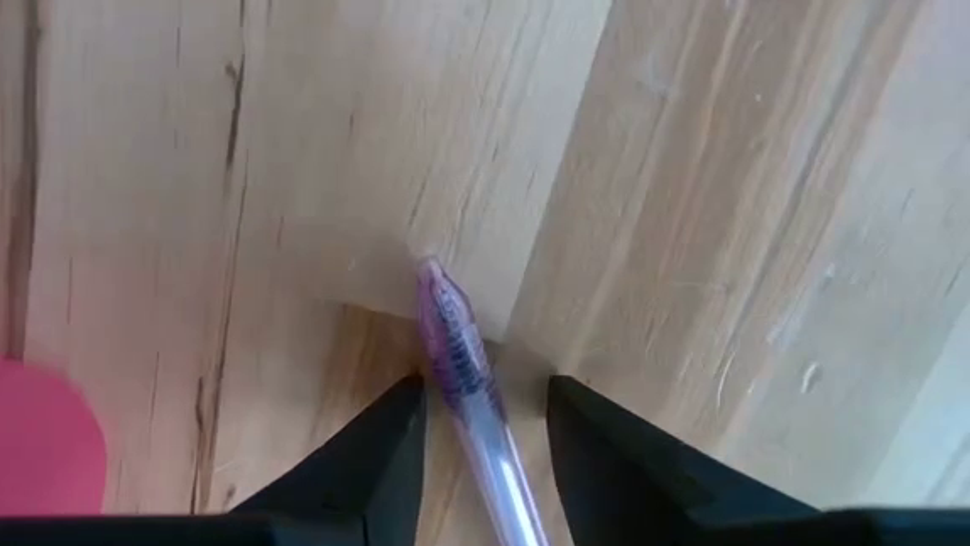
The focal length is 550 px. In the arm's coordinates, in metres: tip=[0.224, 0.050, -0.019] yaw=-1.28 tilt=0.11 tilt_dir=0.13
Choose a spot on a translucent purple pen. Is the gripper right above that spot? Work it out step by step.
Translucent purple pen: pixel (467, 372)
Going straight down, the gripper lands at: (493, 398)
Error right in the picture: about -0.005 m
Error up in the picture: about 0.008 m
Picture right, in the arm's axes = (cos(yaw), sin(yaw)) = (cos(-1.28), sin(-1.28)) = (0.287, -0.958)
Picture up, in the arm's axes = (-sin(yaw), cos(yaw)) = (0.958, 0.287)
Move = error right * picture right + error up * picture up = -0.005 * (0.287, -0.958) + 0.008 * (0.958, 0.287) = (0.006, 0.007) m
Target = tip + move = (0.224, 0.050) + (0.006, 0.007) = (0.230, 0.057) m
Length of the move = sqrt(0.006^2 + 0.007^2) = 0.009 m
Lined up (within 0.02 m)? 0.009 < 0.02, so yes
